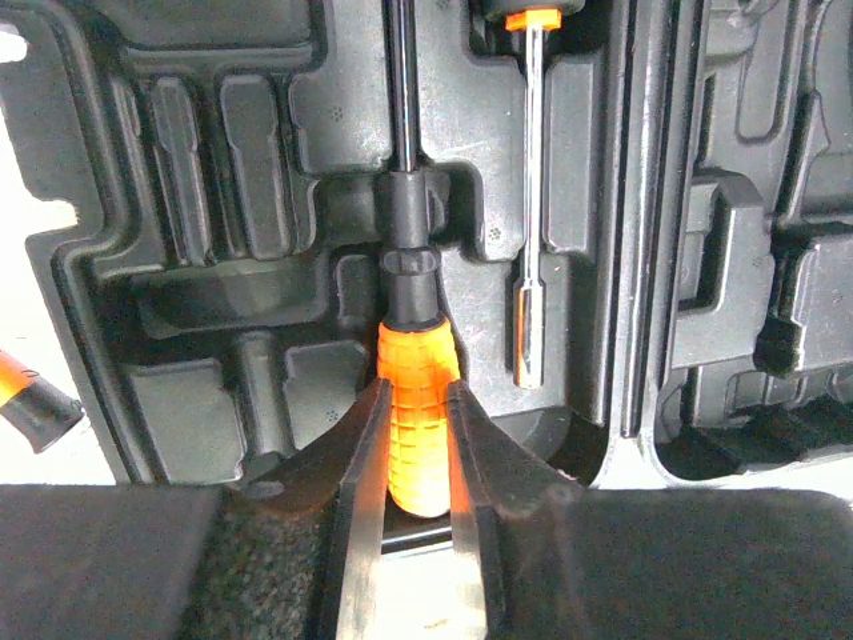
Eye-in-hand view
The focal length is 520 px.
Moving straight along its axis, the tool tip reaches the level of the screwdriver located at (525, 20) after 2.1 inches.
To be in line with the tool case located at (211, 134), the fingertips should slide 1.8 inches to the left.
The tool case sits 4.7 inches from the camera.
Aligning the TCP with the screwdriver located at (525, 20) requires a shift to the right.
